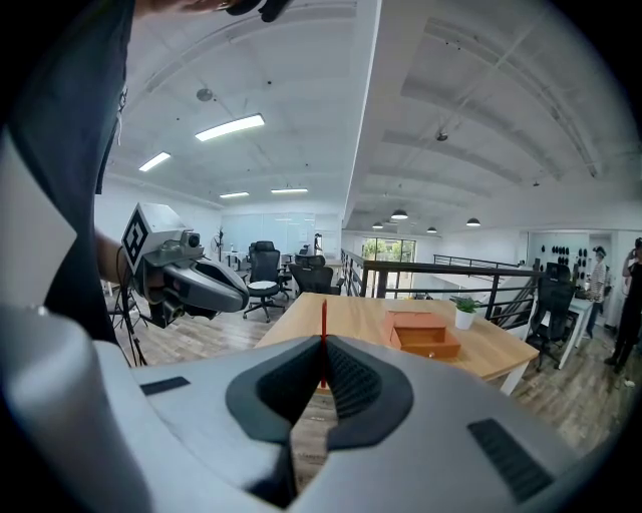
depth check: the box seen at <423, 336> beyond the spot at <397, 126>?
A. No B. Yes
A
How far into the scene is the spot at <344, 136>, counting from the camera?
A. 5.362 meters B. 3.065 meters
B
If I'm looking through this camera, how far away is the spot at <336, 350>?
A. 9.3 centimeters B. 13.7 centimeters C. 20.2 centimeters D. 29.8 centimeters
A
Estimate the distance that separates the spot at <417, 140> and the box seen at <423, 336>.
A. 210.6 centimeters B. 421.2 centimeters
B
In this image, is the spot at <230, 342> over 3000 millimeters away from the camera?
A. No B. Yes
A
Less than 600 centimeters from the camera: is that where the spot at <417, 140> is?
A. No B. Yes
B
